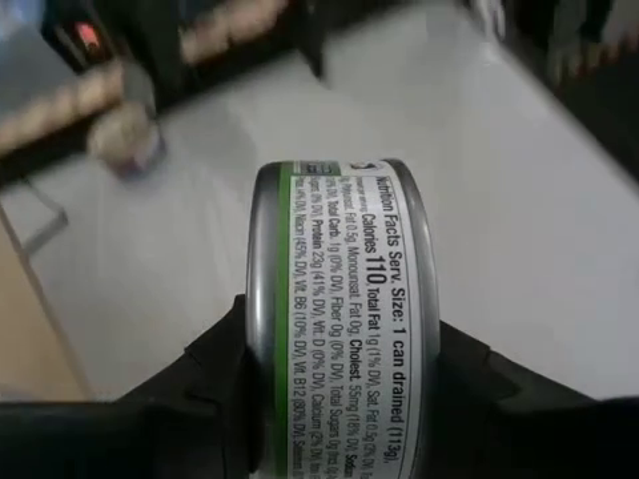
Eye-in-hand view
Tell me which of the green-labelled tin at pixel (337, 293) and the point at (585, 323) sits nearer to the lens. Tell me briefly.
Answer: Pretty sure it's the green-labelled tin at pixel (337, 293).
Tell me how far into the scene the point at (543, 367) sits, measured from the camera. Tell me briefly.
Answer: Approximately 30.8 centimeters.
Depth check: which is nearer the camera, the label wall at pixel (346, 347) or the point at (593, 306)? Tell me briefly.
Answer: It's the label wall at pixel (346, 347).
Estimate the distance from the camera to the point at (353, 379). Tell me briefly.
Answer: Approximately 7.4 centimeters.
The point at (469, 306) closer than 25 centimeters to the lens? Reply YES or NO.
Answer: NO
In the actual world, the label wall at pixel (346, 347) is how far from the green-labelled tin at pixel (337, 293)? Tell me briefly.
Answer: ~0.9 centimeters
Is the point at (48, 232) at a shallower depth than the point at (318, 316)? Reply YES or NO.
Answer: NO
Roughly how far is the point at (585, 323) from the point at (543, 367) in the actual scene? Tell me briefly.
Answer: They're about 4.4 centimeters apart.
